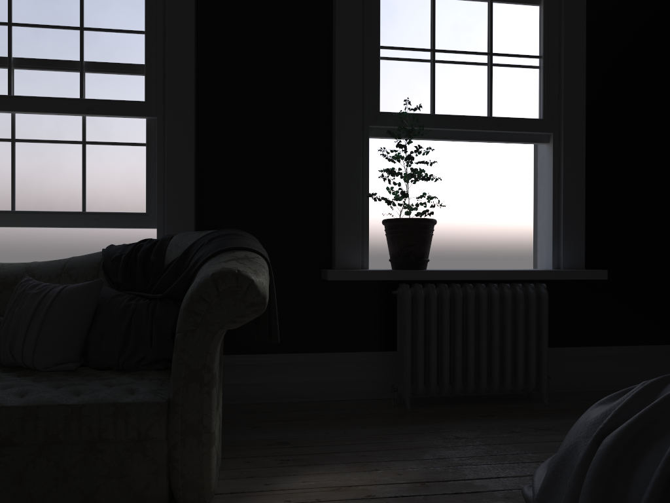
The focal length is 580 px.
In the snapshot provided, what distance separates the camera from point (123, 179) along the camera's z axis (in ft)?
12.5

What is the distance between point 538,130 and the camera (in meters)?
4.19

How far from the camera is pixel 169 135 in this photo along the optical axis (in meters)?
3.75

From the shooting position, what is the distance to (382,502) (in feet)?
7.70

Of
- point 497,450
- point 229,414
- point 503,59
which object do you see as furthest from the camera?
point 503,59

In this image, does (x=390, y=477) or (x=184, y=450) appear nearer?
(x=184, y=450)

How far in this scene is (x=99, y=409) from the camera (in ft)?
7.38

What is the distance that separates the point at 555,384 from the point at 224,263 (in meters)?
2.94

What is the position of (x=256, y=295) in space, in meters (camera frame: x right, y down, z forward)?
(-0.31, 0.13, 2.31)

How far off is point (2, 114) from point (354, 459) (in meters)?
3.04

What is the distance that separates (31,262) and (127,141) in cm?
103

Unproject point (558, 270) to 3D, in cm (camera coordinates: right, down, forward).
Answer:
(155, 5, 402)

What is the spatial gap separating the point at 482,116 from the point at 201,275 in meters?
2.59

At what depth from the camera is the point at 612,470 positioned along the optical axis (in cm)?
154

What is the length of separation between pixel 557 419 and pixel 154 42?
349 centimetres

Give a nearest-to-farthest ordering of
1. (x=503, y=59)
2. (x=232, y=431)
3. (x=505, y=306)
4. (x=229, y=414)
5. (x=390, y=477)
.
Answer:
1. (x=390, y=477)
2. (x=232, y=431)
3. (x=229, y=414)
4. (x=505, y=306)
5. (x=503, y=59)

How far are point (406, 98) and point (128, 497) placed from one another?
3.04m

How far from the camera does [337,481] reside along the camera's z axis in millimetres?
2555

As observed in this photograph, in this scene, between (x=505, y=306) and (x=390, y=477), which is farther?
(x=505, y=306)

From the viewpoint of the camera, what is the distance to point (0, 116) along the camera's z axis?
3.69 metres

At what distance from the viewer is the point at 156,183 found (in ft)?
12.5

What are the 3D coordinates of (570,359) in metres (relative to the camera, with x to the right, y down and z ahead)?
(1.76, 0.72, 4.33)

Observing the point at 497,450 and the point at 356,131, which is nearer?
the point at 497,450
